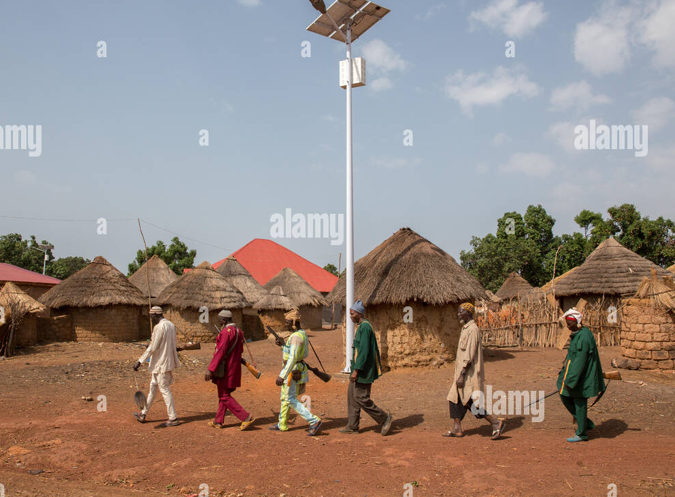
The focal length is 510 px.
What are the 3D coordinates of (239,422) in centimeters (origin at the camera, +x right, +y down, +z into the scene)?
(-149, 265, 766)

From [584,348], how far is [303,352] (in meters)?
3.50

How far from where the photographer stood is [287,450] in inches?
243

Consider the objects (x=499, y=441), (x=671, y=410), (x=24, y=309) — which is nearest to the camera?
(x=499, y=441)

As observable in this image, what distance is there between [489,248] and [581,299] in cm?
1815

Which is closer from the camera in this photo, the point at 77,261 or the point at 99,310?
the point at 99,310

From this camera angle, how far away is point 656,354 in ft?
37.5

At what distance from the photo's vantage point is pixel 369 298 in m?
12.5

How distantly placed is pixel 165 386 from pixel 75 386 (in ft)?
15.6

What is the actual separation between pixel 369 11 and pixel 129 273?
33548 millimetres

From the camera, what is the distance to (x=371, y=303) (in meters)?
12.4

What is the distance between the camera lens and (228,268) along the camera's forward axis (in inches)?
1100

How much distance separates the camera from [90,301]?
63.5 ft

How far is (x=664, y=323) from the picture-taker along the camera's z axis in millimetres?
11442

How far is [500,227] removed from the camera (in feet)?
124

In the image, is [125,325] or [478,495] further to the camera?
[125,325]

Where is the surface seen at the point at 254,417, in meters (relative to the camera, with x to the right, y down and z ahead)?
(-1.25, 2.52, 7.53)

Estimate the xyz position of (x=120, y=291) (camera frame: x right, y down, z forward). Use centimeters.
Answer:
(-877, 173, 2016)

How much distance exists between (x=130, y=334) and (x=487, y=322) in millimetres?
14228

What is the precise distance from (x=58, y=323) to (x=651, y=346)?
64.7 feet

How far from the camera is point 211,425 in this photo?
24.2 feet

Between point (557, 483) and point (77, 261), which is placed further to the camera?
point (77, 261)

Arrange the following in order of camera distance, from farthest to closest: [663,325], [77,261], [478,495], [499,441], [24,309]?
1. [77,261]
2. [24,309]
3. [663,325]
4. [499,441]
5. [478,495]
